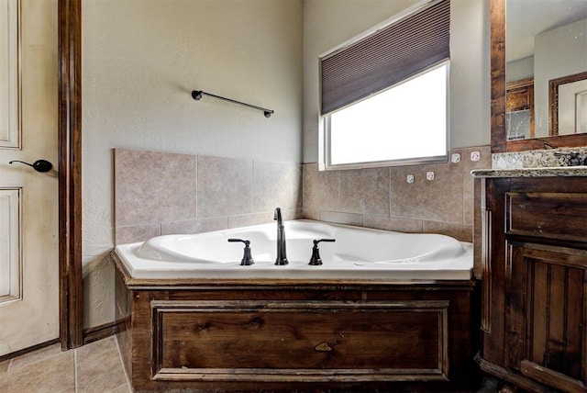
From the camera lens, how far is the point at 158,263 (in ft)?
3.89

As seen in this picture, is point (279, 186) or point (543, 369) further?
point (279, 186)

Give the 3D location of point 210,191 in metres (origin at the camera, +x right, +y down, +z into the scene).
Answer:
(-0.59, -0.04, 2.02)

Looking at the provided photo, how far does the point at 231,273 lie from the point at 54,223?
1.12 meters

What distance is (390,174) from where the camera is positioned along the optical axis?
1.98 m

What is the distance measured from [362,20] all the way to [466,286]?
76.0 inches

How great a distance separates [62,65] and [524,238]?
7.16ft

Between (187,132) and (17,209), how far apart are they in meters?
0.96

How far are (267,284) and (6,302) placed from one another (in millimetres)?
1352

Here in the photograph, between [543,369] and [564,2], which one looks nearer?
[543,369]

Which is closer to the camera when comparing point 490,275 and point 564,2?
point 490,275

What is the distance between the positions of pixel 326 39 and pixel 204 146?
1.39 metres

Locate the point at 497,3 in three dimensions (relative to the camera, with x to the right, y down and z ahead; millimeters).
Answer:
(1027, -972, 1442)

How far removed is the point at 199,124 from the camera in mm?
1976

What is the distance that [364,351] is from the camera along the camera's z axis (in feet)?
3.67

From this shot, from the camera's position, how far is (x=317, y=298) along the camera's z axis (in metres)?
1.11

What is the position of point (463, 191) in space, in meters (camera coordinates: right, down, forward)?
(0.96, -0.03, 1.62)

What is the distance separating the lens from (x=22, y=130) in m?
1.42

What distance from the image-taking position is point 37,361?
4.56 feet

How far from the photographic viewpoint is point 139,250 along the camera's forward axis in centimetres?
138

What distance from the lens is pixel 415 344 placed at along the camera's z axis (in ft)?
3.67

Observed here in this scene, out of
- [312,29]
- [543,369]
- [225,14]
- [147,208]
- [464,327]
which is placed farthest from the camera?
[312,29]

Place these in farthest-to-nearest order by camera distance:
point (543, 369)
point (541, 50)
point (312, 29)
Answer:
point (312, 29)
point (541, 50)
point (543, 369)
